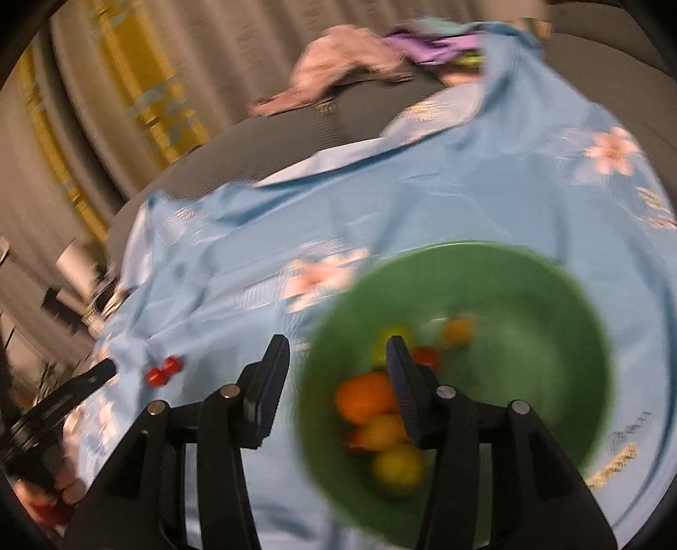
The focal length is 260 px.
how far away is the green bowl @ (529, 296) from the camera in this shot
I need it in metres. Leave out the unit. 0.160
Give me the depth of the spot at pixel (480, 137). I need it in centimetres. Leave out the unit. 39.5
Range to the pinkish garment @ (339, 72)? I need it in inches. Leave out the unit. 16.2
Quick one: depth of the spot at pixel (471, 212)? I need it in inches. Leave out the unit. 12.5
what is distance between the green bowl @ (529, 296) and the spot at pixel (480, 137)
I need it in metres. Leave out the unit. 0.389
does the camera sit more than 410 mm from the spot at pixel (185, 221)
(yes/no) yes
